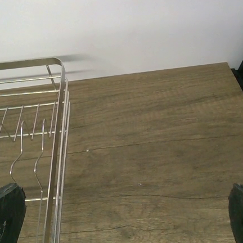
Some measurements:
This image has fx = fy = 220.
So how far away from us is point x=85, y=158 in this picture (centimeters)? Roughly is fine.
about 36 centimeters
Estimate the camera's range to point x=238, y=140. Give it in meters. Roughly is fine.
about 0.36 meters
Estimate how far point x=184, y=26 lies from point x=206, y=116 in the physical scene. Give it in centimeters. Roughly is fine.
about 16 centimeters
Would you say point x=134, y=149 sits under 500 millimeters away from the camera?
yes
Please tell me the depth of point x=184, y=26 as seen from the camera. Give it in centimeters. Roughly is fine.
about 38 centimeters
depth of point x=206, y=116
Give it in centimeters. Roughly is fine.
about 39 centimeters
